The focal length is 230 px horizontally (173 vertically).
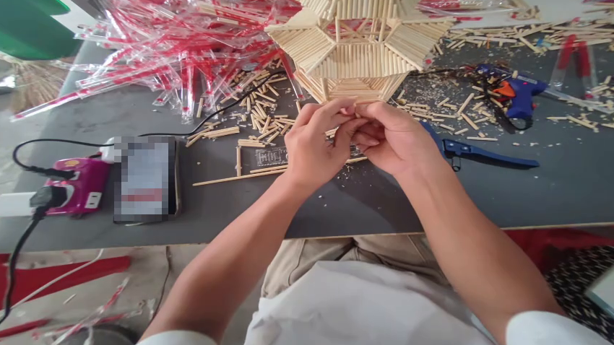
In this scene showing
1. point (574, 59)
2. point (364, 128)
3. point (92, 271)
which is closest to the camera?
point (364, 128)

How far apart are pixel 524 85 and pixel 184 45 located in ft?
1.849

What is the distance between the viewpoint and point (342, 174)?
328 millimetres

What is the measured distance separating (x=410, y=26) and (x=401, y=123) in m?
0.189

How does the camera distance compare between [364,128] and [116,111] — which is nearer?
[364,128]

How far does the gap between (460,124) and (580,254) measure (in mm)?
463

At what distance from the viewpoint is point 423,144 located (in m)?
0.214

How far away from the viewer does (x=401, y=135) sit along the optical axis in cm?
21.0

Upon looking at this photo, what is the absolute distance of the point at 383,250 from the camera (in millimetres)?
388

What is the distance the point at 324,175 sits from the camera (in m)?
0.250

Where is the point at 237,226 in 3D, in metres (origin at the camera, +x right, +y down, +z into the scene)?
(-0.077, 0.079, 0.275)

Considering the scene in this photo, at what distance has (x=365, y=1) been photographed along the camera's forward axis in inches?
7.21

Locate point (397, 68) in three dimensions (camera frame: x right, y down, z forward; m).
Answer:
(0.106, -0.159, 0.238)

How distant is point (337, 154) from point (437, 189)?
0.114 metres

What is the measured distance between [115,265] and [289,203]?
1.184 meters

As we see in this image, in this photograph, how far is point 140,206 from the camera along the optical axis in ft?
1.031

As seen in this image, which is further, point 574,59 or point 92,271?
point 92,271

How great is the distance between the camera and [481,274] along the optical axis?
9.44 inches

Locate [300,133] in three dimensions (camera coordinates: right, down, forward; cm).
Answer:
(-0.6, -5.1, 21.6)

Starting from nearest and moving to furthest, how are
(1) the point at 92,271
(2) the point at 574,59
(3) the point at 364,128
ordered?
(3) the point at 364,128 < (2) the point at 574,59 < (1) the point at 92,271

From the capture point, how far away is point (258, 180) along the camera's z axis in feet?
1.108

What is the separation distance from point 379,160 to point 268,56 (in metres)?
0.342
